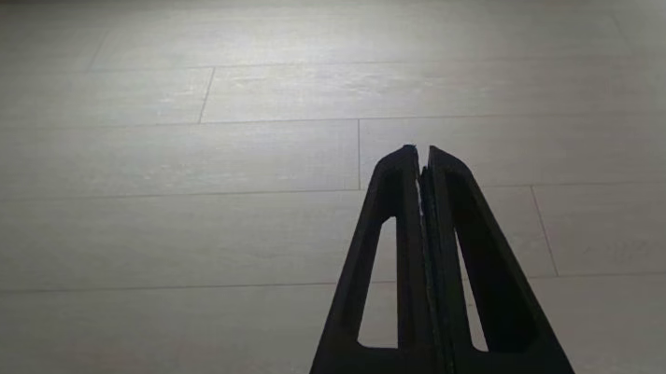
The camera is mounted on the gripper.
Distance of the surface at (601, 66) from the lens?
About 4.2 ft.
distance camera the surface at (384, 323)
About 2.7 ft.
Quick check: how far is the surface at (616, 125) from the surface at (601, 66)?
About 0.7 ft.
Can you tell if the surface at (179, 48) is closer to the camera than the surface at (616, 125)? Yes or no?
No.
Quick one: depth of the surface at (0, 112)?
About 4.2 ft.
What is the Euclidean distance between the surface at (0, 112) and the surface at (653, 116)?
About 4.3 ft.
What depth would a depth sensor at the camera report for the surface at (653, 116)?
About 3.8 ft.
How far into the scene is the surface at (484, 91), counting from the camera?
About 4.1 ft.
